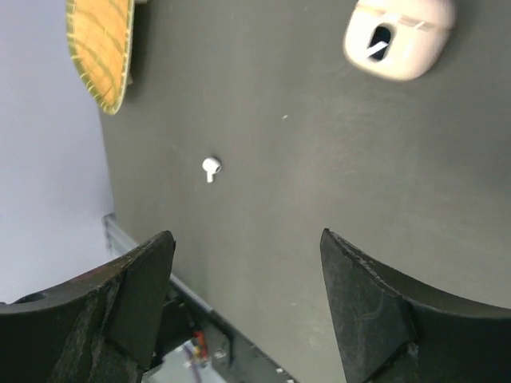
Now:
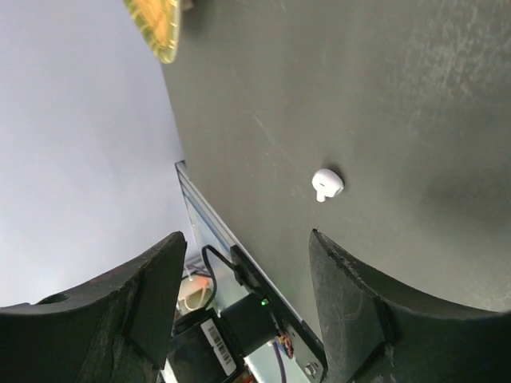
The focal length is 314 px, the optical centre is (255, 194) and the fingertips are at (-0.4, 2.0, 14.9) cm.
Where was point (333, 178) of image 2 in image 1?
[215, 161]
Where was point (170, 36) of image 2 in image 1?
[119, 94]
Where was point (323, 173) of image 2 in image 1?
[209, 159]
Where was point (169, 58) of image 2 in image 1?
[115, 109]
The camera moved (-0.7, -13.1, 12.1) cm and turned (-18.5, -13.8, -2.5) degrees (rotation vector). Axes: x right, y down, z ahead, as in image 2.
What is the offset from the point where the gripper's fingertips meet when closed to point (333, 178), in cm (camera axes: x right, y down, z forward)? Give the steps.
Match in image 1: (215, 161)
Lens distortion: small
Corrected for the turn = (215, 161) rotated by (18.5, 13.8, 2.5) degrees = (296, 50)
Shift in y = 50 - 178 = -128 px
Pixels from centre = 50 - 194 = -144 px
Depth = (focal length * move down - pixels from centre * move ahead) / shift = (314 * (-13.1) - (-144) * 12.1) / (-128) = (-4113.4 - (-1742.4)) / (-128) = -2371 / (-128) = 18.5 cm
Right of the camera = (x - centre x) * depth / focal length = (333 - 255) * 18.5 / 314 = 4.6 cm
Down from the camera = (y - centre y) * depth / focal length = (178 - 194) * 18.5 / 314 = -0.9 cm
From the fingertips = (right, down, depth) - fingertips = (4.6, -0.9, 18.5) - (-0.4, 2.0, 14.9) = (5.0, -2.9, 3.6) cm
Would the fingertips close on that exact spot? no
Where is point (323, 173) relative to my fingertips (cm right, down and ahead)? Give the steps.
Match in image 1: (209, 159)
Lens distortion: small
Corrected for the turn = (209, 159) rotated by (18.5, 13.8, 2.5) degrees = (289, 48)
Shift in y = 48 - 173 = -125 px
Pixels from centre = 48 - 194 = -146 px
Depth = (focal length * move down - pixels from centre * move ahead) / shift = (314 * (-13.1) - (-146) * 12.1) / (-125) = (-4113.4 - (-1766.6)) / (-125) = -2346.8 / (-125) = 18.8 cm
Right of the camera = (x - centre x) * depth / focal length = (323 - 255) * 18.8 / 314 = 4.1 cm
Down from the camera = (y - centre y) * depth / focal length = (173 - 194) * 18.8 / 314 = -1.3 cm
From the fingertips = (right, down, depth) - fingertips = (4.1, -1.3, 18.8) - (-0.4, 2.0, 14.9) = (4.5, -3.3, 3.9) cm
Would the fingertips close on that exact spot? no
